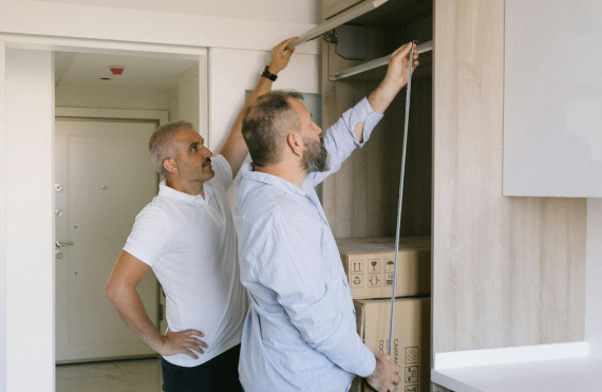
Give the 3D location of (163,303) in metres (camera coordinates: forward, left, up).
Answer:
(5.73, 1.25, -0.98)

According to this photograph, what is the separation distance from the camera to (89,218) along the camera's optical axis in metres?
5.55

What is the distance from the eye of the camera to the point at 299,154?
5.84ft

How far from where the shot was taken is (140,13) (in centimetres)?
257

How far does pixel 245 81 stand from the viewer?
274 centimetres

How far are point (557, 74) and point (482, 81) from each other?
9.3 inches

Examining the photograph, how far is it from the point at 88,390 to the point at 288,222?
3.80 meters

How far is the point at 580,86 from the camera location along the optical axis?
1.78m

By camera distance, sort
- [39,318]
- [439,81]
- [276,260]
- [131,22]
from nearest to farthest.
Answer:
1. [276,260]
2. [439,81]
3. [131,22]
4. [39,318]

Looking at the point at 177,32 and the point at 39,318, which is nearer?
the point at 177,32

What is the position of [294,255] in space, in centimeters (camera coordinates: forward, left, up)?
(160, 2, -15)

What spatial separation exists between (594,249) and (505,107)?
1.95 feet

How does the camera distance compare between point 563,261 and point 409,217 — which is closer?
point 563,261

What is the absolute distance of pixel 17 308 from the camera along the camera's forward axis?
336 centimetres

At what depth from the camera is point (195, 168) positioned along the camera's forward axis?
226 cm

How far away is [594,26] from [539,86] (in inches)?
8.9

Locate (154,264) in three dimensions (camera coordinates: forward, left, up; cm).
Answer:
(218, 50, -24)

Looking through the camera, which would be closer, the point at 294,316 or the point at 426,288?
the point at 294,316

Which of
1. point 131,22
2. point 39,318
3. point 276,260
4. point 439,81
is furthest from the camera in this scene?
point 39,318

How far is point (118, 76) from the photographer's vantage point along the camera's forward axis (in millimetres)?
5007

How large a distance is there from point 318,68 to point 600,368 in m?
1.63

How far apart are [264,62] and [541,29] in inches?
48.2

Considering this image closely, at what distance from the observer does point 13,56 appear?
3.33 meters
